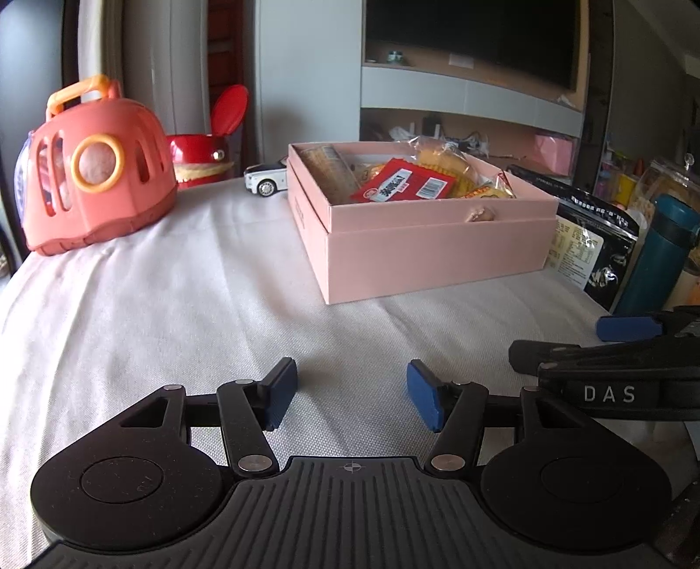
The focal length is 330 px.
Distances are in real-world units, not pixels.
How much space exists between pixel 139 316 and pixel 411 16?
1717 millimetres

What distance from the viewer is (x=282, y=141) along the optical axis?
1.270 meters

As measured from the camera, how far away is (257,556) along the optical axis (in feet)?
0.118

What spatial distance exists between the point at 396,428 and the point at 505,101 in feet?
6.344

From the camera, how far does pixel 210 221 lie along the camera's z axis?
30.8 centimetres

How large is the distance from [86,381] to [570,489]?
0.728 ft

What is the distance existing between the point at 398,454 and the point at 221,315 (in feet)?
0.443

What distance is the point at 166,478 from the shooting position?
4.9cm

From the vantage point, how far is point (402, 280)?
21.2cm

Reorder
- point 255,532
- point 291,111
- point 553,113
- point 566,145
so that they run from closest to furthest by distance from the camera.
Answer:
point 255,532 < point 291,111 < point 553,113 < point 566,145

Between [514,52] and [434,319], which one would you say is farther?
[514,52]

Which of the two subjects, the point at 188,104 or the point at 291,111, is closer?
the point at 188,104

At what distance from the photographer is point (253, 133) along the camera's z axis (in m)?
1.257

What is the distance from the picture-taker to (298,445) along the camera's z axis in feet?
0.424

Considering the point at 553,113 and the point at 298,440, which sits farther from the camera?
the point at 553,113

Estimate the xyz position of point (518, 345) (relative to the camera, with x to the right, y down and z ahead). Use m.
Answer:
(0.092, 0.031, 0.163)

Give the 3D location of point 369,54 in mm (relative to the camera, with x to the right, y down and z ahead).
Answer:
(84, -1094, 1248)

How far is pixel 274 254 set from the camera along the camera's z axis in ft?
0.852

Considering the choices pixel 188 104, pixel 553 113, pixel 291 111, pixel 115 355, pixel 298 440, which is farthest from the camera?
pixel 553 113

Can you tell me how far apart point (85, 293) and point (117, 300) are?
4.2 centimetres

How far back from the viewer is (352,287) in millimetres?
203

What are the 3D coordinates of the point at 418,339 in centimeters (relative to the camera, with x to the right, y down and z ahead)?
(3.9, 2.9, 18.6)

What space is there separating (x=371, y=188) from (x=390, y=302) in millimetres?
94
